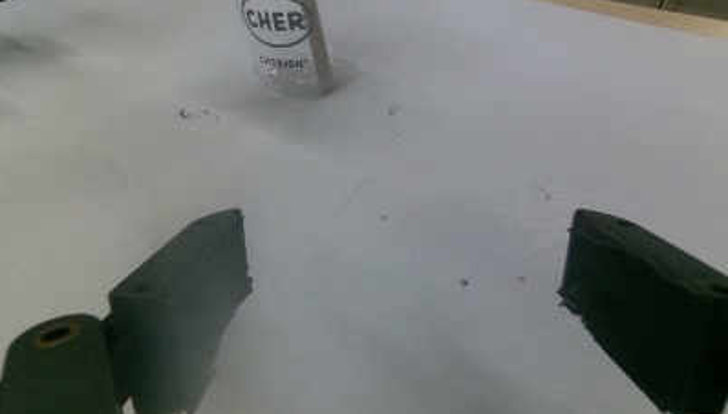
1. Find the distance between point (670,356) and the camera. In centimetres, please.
6.7
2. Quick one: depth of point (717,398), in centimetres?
6.4
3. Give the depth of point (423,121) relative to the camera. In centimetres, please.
23.1
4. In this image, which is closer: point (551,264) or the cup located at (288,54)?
point (551,264)
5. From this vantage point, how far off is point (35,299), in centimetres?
15.8
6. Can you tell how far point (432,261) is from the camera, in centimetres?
16.2
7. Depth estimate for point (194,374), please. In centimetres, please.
7.2
